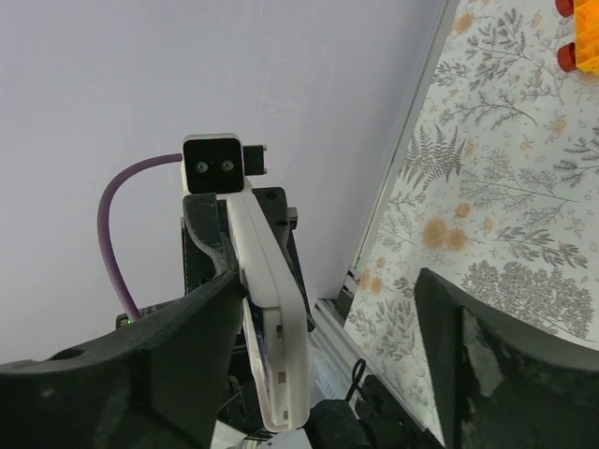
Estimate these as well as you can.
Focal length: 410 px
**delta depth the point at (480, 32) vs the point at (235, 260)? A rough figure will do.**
~34 cm

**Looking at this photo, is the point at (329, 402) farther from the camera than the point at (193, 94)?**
no

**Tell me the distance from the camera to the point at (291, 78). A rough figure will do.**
~62 cm

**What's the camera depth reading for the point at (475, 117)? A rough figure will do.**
~51 cm

